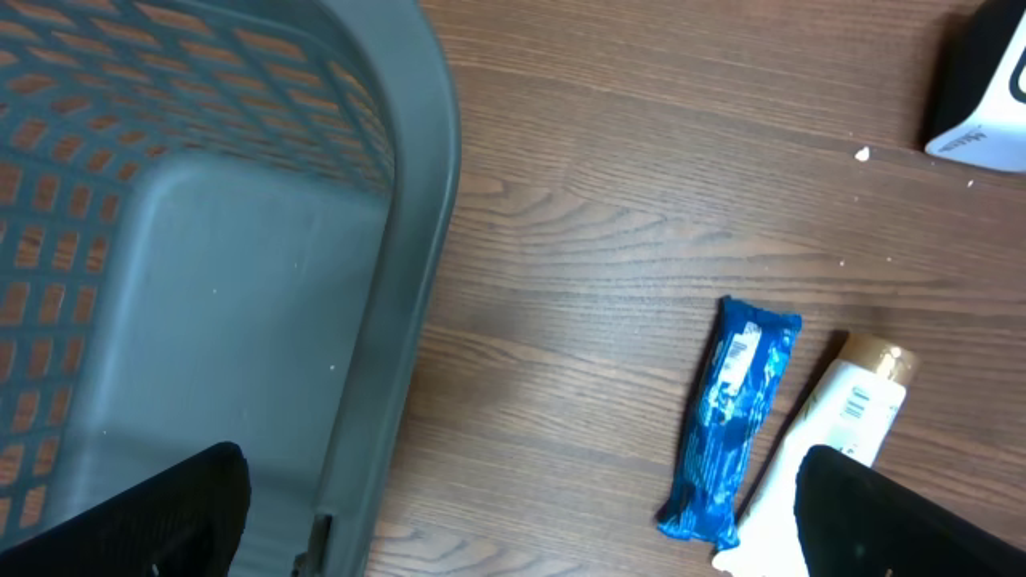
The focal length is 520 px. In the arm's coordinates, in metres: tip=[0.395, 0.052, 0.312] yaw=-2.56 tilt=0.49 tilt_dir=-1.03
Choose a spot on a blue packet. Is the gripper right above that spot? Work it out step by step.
Blue packet: pixel (757, 335)
Where the gripper would land: (505, 346)
Error right in the picture: about 0.187 m
Error up in the picture: about 0.011 m
Picture right, in the arm's axes = (cos(yaw), sin(yaw)) = (cos(-2.56), sin(-2.56)) = (-0.836, -0.549)
Picture up, in the arm's axes = (-sin(yaw), cos(yaw)) = (0.549, -0.836)
Move = error right * picture right + error up * picture up = 0.187 * (-0.836, -0.549) + 0.011 * (0.549, -0.836) = (-0.150, -0.112) m
New position = tip + move = (0.395, 0.052) + (-0.150, -0.112) = (0.245, -0.060) m
Length of the move = sqrt((-0.150)^2 + (-0.112)^2) = 0.187 m
Lined up (within 0.02 m)? 0.187 >= 0.02, so no
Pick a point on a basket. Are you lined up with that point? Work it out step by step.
Basket: pixel (230, 130)
Where the gripper would land: (505, 346)
Error right in the picture: about -0.177 m
Error up in the picture: about 0.142 m
Picture right, in the arm's axes = (cos(yaw), sin(yaw)) = (cos(-2.56), sin(-2.56)) = (-0.836, -0.549)
Picture up, in the arm's axes = (-sin(yaw), cos(yaw)) = (0.549, -0.836)
Move = error right * picture right + error up * picture up = -0.177 * (-0.836, -0.549) + 0.142 * (0.549, -0.836) = (0.226, -0.022) m
New position = tip + move = (0.395, 0.052) + (0.226, -0.022) = (0.621, 0.030) m
Length of the move = sqrt(0.226^2 + (-0.022)^2) = 0.227 m
Lined up (within 0.02 m)? 0.227 >= 0.02, so no
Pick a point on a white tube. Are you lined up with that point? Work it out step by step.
White tube: pixel (845, 417)
Where the gripper would land: (505, 346)
Error right in the picture: about 0.246 m
Error up in the picture: about -0.046 m
Picture right, in the arm's axes = (cos(yaw), sin(yaw)) = (cos(-2.56), sin(-2.56)) = (-0.836, -0.549)
Picture up, in the arm's axes = (-sin(yaw), cos(yaw)) = (0.549, -0.836)
Move = error right * picture right + error up * picture up = 0.246 * (-0.836, -0.549) + (-0.046) * (0.549, -0.836) = (-0.231, -0.097) m
New position = tip + move = (0.395, 0.052) + (-0.231, -0.097) = (0.164, -0.045) m
Length of the move = sqrt((-0.231)^2 + (-0.097)^2) = 0.251 m
Lined up (within 0.02 m)? 0.251 >= 0.02, so no
